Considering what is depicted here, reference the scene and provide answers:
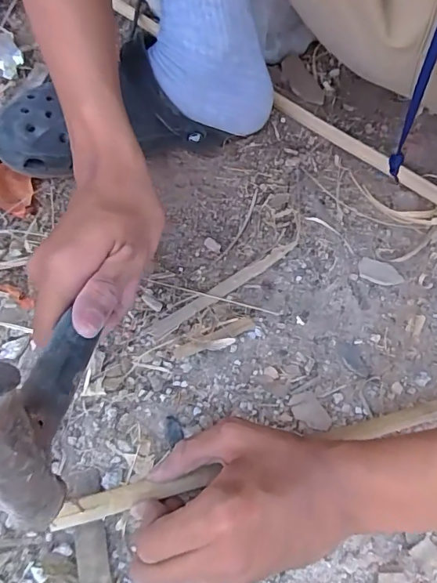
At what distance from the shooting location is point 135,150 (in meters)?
0.327

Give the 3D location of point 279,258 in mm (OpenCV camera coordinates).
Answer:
(59, -32, 434)

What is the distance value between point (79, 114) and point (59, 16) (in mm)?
73

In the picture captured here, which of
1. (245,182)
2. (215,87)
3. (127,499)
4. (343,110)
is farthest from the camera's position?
(343,110)

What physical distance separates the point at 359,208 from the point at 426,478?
11.77 inches

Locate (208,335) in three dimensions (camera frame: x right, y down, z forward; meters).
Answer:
(-0.008, 0.038, 0.387)

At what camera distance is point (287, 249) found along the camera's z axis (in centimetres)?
43.7

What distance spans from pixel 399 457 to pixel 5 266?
35.4cm

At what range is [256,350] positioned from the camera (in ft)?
1.273

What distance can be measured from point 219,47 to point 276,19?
5.83 inches

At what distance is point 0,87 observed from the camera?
53.5 centimetres

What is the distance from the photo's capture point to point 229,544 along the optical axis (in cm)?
25.3

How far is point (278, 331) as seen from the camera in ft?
1.295

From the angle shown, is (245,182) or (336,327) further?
(245,182)

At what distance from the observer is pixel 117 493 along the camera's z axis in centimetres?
31.2

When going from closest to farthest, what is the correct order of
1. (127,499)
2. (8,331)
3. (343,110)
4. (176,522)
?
1. (176,522)
2. (127,499)
3. (8,331)
4. (343,110)

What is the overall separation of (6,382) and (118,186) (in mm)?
171

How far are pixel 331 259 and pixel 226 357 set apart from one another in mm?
141

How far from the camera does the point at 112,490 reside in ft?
1.031

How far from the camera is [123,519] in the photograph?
12.16 inches

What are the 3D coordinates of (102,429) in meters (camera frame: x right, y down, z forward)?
(-0.087, 0.104, 0.341)

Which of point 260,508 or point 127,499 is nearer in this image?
point 260,508

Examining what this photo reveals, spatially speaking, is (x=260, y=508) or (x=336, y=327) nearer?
(x=260, y=508)
